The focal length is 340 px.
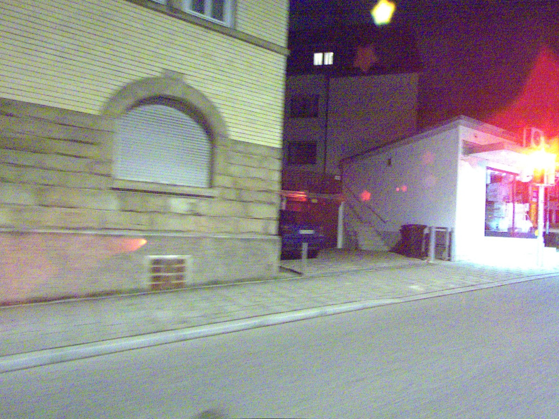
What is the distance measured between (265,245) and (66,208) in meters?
3.57

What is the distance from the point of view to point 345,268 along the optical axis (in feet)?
26.7

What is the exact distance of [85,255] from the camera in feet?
17.4

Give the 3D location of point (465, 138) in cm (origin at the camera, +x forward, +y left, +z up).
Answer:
(1096, -585, 213)

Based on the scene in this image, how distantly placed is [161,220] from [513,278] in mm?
7865

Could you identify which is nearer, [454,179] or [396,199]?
[454,179]

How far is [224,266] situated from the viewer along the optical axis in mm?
6500

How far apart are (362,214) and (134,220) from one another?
12.1 metres

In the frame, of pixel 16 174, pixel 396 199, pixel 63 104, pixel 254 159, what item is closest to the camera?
pixel 16 174

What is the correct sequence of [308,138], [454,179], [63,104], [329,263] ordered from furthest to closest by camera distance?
[308,138] → [454,179] → [329,263] → [63,104]

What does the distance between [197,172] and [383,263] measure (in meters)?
5.38

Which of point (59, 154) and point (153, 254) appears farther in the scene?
point (153, 254)

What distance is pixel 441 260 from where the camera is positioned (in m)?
10.0

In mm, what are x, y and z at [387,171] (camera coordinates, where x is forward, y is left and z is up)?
(14175, -4417, 1473)

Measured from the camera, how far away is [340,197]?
612 inches

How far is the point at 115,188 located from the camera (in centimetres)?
559

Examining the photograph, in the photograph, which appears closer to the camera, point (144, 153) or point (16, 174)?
point (16, 174)

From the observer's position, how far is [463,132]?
430 inches

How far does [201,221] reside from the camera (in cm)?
634

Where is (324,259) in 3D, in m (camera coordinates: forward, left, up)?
(9.74, -1.26, -1.35)

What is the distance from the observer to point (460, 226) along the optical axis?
35.7ft

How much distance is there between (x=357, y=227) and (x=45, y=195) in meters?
12.1

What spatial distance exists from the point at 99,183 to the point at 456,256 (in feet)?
33.0
